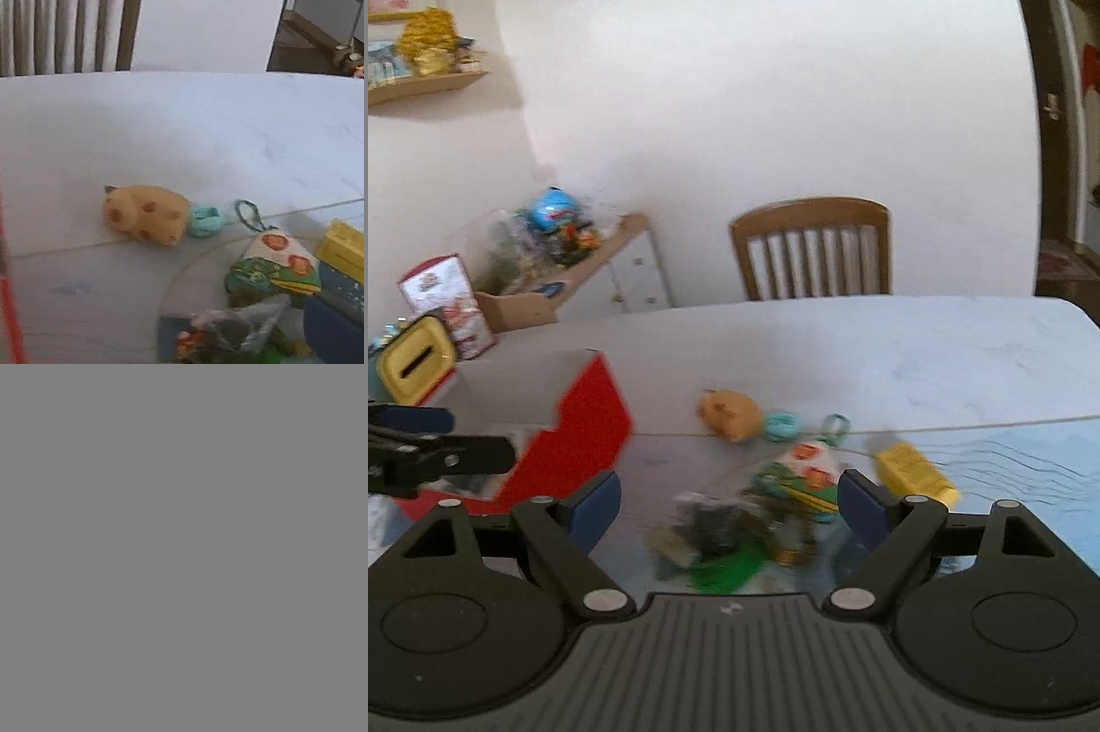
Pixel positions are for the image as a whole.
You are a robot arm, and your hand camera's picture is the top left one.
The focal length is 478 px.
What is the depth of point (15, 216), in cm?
42.4
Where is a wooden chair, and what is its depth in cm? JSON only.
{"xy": [47, 16], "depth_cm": 111.9}
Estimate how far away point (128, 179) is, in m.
0.48
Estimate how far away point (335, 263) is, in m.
0.42
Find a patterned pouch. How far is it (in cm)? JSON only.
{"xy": [274, 269], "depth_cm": 36.4}
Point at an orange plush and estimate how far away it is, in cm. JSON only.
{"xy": [143, 218], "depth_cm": 39.6}
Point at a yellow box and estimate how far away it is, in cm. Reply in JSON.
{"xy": [357, 253], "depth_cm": 40.0}
